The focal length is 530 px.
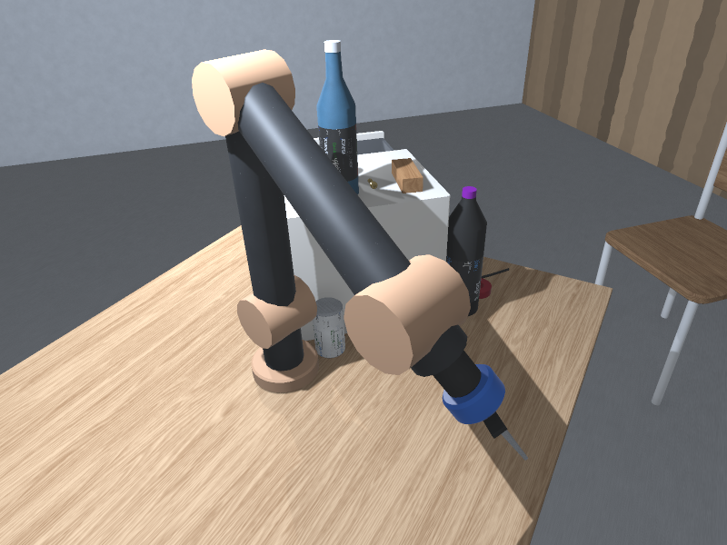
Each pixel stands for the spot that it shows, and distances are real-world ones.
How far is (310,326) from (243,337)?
0.16 meters

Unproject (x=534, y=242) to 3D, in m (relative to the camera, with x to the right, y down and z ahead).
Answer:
(0.894, -0.159, 2.760)

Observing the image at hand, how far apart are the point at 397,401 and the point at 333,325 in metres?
0.20

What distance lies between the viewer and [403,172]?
3.714 ft

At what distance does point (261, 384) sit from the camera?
107.6 cm

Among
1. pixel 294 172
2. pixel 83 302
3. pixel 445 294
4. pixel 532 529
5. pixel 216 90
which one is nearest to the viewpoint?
pixel 445 294

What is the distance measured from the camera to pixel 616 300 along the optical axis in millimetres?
2313

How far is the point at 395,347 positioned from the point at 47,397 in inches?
33.63

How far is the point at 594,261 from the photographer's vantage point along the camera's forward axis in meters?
2.59

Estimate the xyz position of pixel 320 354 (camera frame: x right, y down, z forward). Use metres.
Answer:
(-0.094, 0.180, 1.154)

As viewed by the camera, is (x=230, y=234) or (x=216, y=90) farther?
(x=230, y=234)

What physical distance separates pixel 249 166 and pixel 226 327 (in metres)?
0.53

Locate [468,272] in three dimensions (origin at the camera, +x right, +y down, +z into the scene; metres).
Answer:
(0.237, 0.001, 1.195)

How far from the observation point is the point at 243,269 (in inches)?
58.10

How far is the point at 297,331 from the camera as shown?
1051mm

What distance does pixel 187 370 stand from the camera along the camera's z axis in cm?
113.8

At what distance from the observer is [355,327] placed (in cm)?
63.7

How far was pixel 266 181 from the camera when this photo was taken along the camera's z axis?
860 mm

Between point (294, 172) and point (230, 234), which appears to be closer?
point (294, 172)

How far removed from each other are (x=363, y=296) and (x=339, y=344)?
0.56 m

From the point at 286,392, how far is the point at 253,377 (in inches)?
3.13

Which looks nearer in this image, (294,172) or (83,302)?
(294,172)

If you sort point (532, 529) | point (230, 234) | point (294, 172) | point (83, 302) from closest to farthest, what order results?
point (294, 172) → point (532, 529) → point (230, 234) → point (83, 302)
